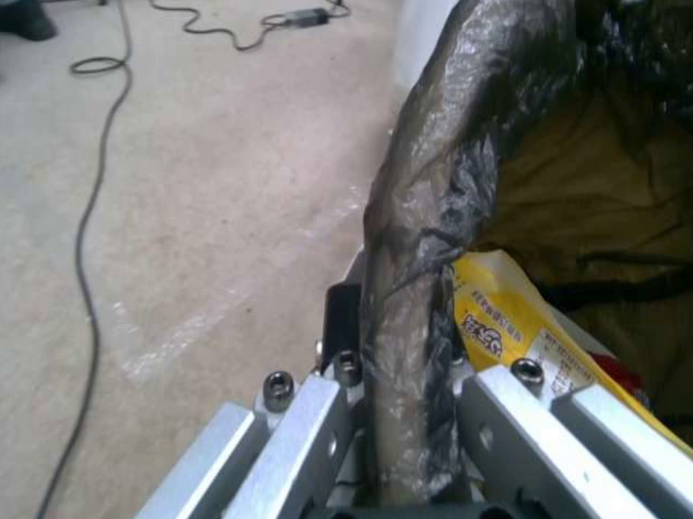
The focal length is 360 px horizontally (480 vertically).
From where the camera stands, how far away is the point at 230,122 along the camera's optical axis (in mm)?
894

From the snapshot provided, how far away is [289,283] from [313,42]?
863mm

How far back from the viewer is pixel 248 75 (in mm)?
1052

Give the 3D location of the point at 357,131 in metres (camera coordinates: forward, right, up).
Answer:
(0.923, 0.028, 0.247)

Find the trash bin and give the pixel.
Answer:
[436, 217]

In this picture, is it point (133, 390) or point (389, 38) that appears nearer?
point (133, 390)

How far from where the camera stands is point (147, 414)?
1.538 ft

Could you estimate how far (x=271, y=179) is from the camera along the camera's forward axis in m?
0.777

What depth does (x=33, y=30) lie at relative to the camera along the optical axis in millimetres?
1041

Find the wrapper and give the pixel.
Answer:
[502,325]

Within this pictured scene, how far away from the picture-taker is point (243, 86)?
1007mm

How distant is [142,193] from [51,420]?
0.367 metres

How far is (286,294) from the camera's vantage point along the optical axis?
605mm

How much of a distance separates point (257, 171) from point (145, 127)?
29.6 cm

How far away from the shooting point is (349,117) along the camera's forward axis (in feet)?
3.150

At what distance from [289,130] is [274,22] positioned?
1.912 feet

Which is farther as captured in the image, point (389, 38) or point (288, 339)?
point (389, 38)

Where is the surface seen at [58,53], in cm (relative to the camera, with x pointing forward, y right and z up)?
(99.9, -80.8, 43.3)

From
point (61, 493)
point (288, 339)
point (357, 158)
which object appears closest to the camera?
point (61, 493)
